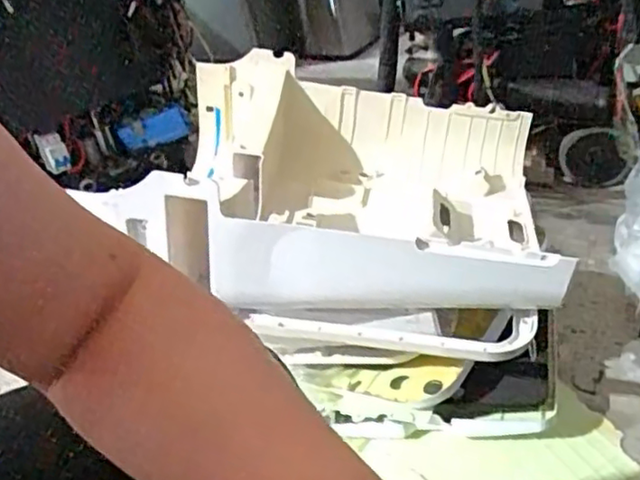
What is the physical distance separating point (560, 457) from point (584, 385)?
151mm

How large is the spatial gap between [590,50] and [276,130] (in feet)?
1.974

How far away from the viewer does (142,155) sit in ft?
4.957

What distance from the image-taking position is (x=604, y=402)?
0.939 metres

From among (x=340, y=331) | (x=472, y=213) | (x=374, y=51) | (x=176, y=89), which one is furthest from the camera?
(x=374, y=51)

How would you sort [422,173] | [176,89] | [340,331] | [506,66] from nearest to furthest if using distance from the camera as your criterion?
[340,331] < [422,173] < [506,66] < [176,89]

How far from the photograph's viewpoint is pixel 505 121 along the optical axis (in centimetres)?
101.9

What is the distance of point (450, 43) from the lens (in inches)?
50.50

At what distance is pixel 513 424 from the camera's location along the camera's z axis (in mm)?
866

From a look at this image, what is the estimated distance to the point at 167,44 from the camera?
1.393 metres

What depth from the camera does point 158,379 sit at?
30.9 centimetres

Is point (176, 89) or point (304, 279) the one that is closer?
point (304, 279)

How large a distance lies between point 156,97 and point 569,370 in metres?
1.011

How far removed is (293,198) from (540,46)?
0.560m

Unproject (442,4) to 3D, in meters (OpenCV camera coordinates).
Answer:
(0.231, -0.445, 1.226)

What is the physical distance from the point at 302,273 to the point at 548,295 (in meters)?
0.275

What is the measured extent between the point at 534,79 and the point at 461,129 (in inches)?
13.25

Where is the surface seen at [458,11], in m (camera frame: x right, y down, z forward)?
(0.263, -0.437, 1.240)

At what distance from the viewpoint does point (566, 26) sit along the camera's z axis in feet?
3.873

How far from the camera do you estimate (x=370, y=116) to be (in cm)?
108.5

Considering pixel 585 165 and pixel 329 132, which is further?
pixel 585 165

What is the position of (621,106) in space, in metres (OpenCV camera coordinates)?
(0.555, -0.246, 1.180)

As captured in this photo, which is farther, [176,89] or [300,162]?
[176,89]
